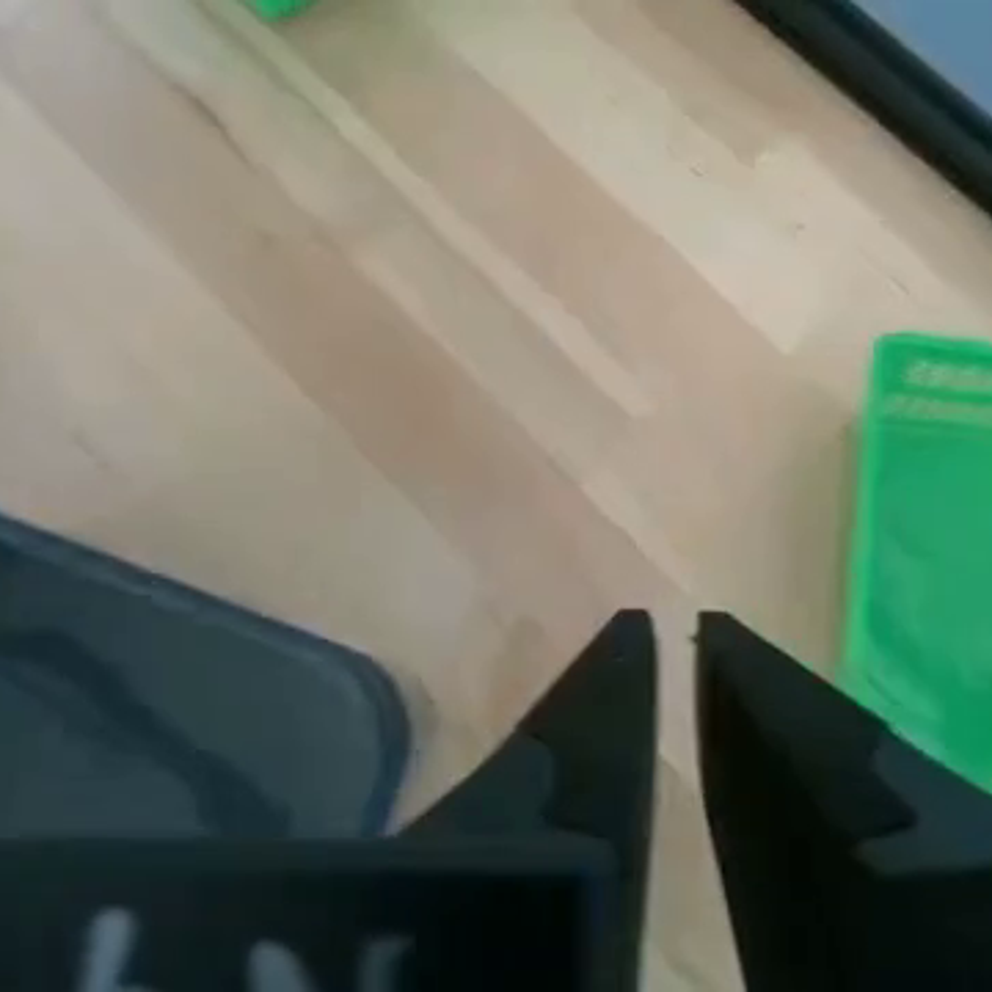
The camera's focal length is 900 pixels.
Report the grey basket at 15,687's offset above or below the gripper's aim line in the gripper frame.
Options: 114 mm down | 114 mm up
114 mm down
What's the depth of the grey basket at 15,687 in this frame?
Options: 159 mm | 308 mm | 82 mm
308 mm
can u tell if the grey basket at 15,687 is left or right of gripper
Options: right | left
left
